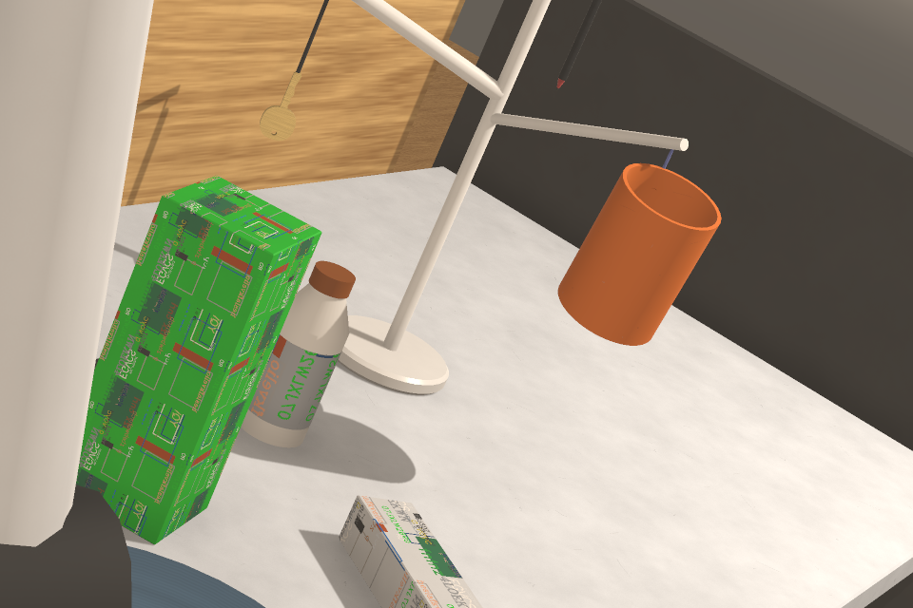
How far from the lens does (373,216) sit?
2.028 meters

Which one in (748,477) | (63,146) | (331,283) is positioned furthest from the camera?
(748,477)

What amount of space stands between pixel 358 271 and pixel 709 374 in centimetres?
35.8

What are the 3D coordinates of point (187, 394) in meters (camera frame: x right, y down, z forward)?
(-0.161, 0.054, 1.285)

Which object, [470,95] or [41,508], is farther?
[470,95]

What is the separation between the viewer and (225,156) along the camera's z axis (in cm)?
201.6

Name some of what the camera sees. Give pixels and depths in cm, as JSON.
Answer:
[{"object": "key", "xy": [281, 115], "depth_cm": 162.5}, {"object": "bottle", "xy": [302, 359], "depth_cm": 148.1}]

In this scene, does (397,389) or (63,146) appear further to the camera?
(397,389)

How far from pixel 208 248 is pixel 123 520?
185 millimetres

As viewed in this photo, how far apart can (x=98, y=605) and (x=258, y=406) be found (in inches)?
25.50

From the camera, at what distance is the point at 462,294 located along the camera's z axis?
76.18 inches

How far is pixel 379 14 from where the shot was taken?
1596 mm

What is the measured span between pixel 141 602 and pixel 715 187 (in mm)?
1020

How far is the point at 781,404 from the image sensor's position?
79.25 inches

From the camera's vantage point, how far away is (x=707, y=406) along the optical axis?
1928 mm

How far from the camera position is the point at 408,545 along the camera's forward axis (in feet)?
4.498

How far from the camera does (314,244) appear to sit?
1.312m

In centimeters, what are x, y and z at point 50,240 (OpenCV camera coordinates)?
(-15.5, -2.4, 82.3)
